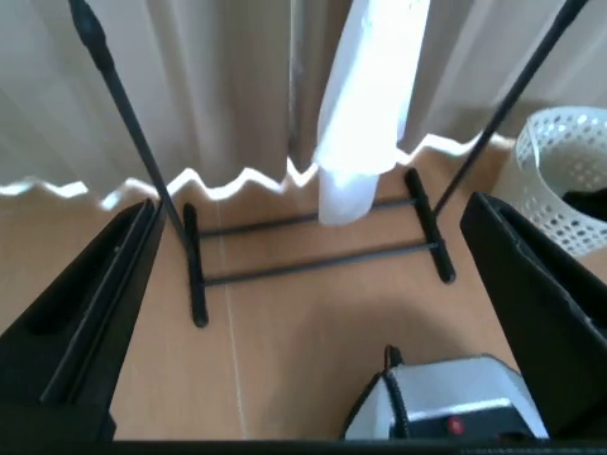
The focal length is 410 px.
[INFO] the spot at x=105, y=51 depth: 0.56 m.
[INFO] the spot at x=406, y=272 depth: 1.29 m.
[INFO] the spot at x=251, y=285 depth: 1.26 m.
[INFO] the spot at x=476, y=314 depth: 1.24 m.
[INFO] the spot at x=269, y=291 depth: 1.25 m.
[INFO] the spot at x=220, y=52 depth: 0.94 m.
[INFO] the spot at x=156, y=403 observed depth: 1.07 m.
